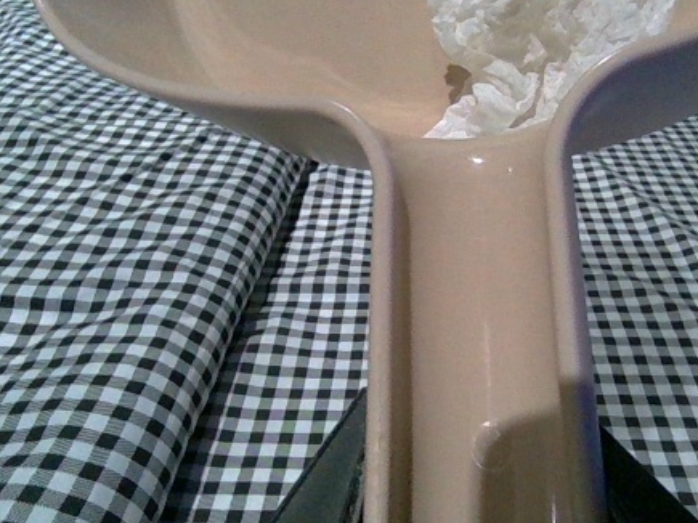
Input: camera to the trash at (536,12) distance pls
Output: I'd estimate 14.4 centimetres.
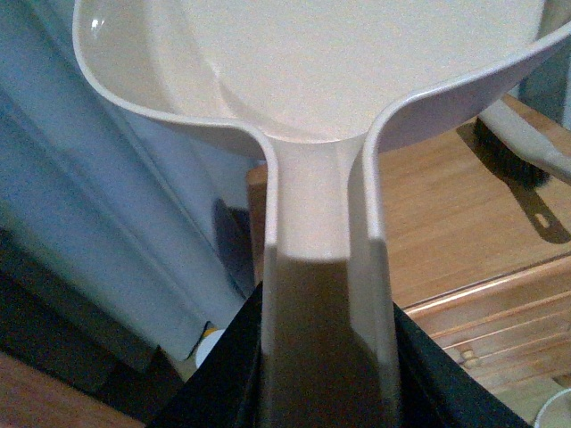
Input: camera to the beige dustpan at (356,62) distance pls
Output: I'd estimate 17.1 centimetres.
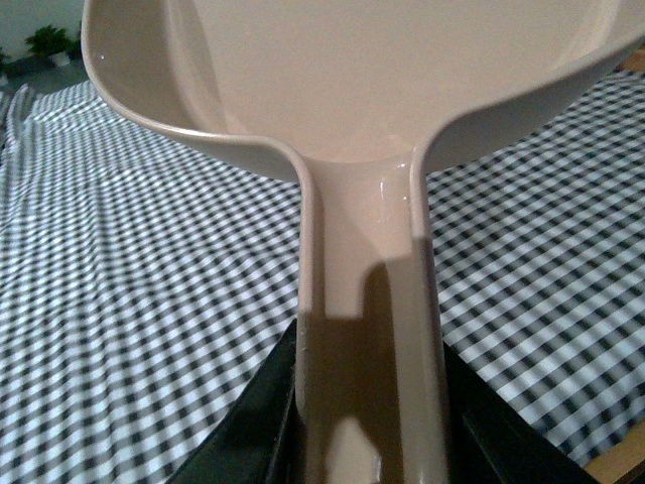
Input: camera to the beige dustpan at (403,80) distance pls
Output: I'd estimate 16.5 centimetres.
